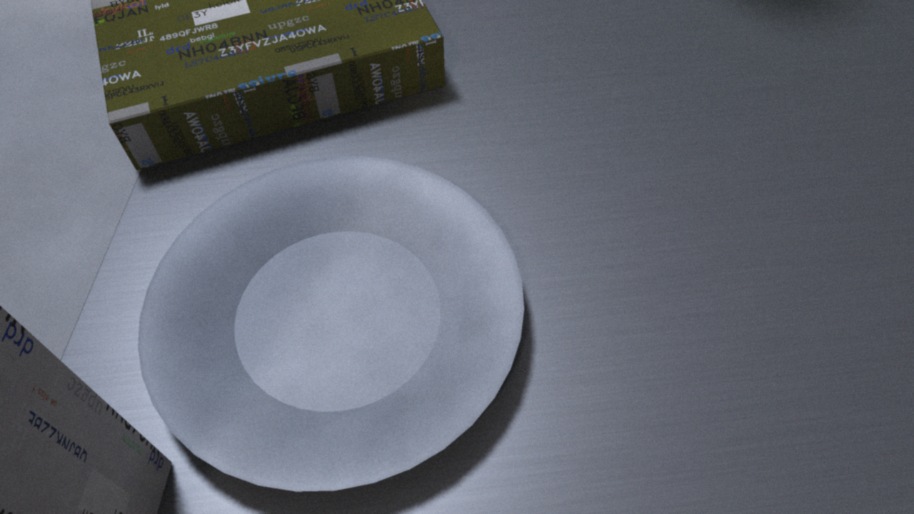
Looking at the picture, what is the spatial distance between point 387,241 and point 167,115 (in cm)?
11.4

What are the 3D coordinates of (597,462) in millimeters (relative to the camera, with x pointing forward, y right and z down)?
(251, 50, 73)

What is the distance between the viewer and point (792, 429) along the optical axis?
25.7cm

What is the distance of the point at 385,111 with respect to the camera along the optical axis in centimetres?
35.0

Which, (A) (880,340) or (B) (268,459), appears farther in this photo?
(A) (880,340)

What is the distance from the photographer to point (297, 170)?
30.8cm

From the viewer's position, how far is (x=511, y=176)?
32.6 cm

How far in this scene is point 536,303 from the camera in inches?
11.33

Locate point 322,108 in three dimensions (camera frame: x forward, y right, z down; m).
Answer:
(0.341, -0.065, -0.072)

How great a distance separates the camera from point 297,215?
303 millimetres

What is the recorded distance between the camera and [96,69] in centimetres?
37.0

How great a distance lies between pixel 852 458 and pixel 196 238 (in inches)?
10.36

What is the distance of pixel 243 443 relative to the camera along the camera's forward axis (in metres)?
0.243

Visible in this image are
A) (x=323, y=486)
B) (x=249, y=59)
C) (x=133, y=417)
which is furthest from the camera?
(x=249, y=59)

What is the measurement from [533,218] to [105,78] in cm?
20.3

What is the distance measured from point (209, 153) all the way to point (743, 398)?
0.258 metres

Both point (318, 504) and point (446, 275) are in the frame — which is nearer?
point (318, 504)

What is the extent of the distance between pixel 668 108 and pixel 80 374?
0.943 ft

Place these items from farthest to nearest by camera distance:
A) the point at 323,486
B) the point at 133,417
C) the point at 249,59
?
the point at 249,59
the point at 133,417
the point at 323,486

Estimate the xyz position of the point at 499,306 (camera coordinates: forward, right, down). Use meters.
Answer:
(0.271, 0.016, 0.019)

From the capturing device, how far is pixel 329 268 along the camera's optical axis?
294 millimetres

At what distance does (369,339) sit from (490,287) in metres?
0.052
